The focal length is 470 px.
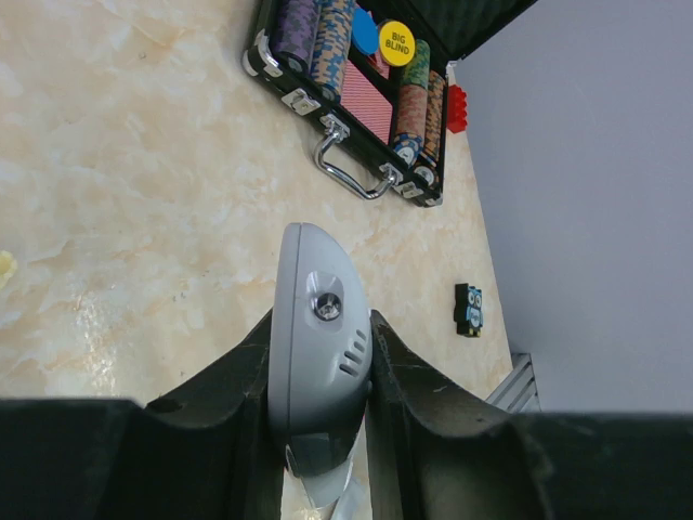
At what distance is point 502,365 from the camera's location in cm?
75.9

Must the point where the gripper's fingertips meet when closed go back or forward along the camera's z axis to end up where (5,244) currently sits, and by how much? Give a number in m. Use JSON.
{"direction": "forward", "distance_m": 0.098}

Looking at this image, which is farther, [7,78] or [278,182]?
[278,182]

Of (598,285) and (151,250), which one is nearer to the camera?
(151,250)

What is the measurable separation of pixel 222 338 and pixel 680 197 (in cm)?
64.1

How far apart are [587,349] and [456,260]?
0.281m

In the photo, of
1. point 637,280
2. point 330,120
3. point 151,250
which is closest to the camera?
point 151,250

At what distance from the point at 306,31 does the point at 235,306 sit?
24.2 centimetres

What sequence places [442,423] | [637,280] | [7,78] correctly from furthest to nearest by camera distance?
1. [637,280]
2. [7,78]
3. [442,423]

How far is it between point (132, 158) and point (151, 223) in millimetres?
46

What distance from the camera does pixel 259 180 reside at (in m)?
0.400

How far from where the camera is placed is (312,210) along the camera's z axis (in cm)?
44.8

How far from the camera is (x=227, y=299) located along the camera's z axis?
1.177 feet

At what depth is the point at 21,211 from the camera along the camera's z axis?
254mm

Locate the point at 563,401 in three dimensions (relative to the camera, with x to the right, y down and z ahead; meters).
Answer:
(0.366, 0.239, 0.804)

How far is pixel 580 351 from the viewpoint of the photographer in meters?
0.768

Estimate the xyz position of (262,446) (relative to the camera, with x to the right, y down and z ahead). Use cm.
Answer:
(-1.5, 3.2, 8.0)

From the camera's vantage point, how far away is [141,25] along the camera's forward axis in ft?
1.080

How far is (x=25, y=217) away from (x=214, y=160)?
14.5cm

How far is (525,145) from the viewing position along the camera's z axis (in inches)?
29.76

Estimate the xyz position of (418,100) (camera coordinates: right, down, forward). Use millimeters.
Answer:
(83, -186, 550)

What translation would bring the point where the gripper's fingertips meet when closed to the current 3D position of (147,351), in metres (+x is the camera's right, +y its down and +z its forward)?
(-0.125, 0.041, 0.154)

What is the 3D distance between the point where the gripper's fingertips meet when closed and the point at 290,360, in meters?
0.057

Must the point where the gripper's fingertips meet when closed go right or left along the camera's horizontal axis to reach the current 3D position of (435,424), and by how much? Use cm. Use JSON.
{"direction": "right", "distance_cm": 1.9}

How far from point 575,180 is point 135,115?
639 millimetres

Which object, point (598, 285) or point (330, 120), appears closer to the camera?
point (330, 120)

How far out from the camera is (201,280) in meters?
0.342
